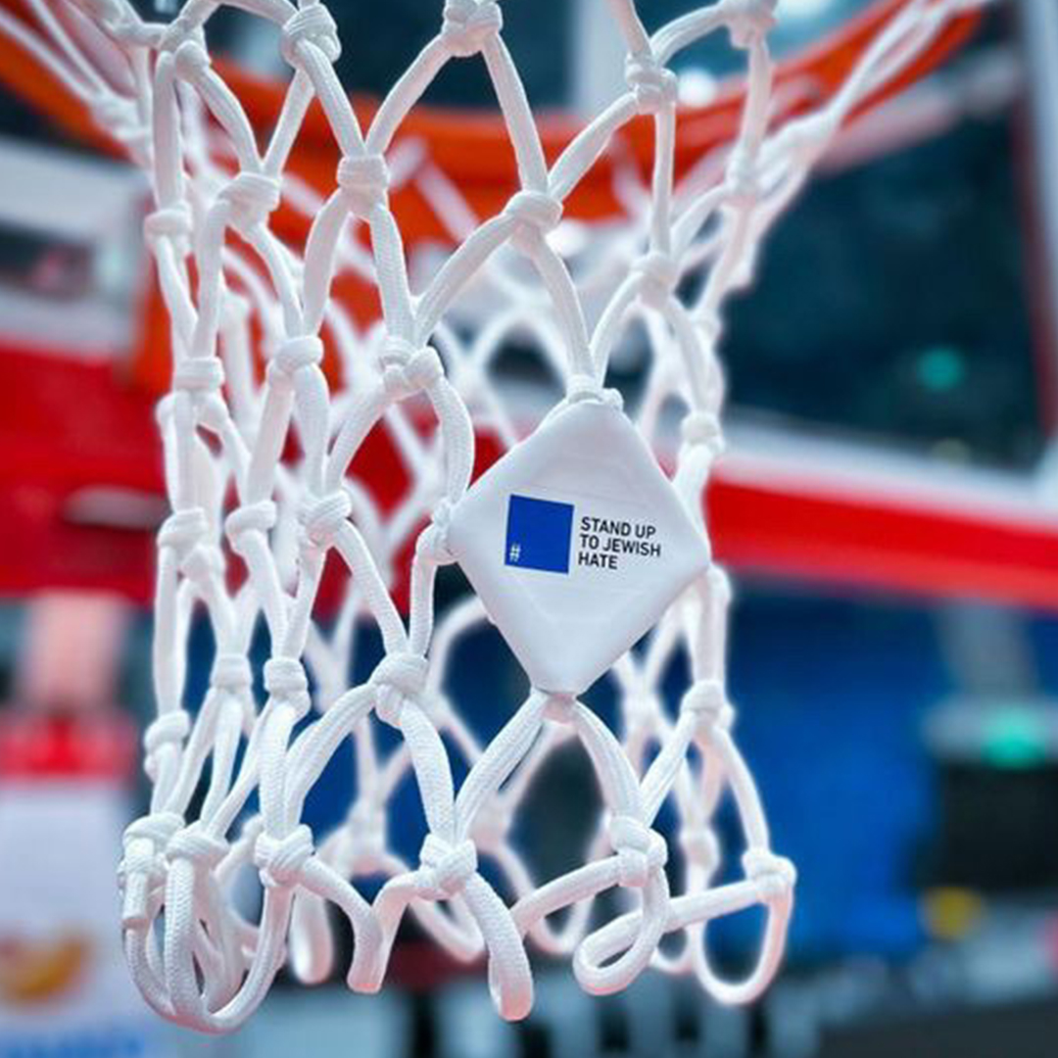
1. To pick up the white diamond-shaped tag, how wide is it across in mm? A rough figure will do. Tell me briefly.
Roughly 91 millimetres.
